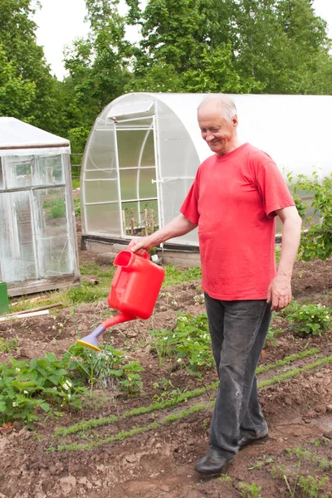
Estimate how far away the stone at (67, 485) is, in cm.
284.4
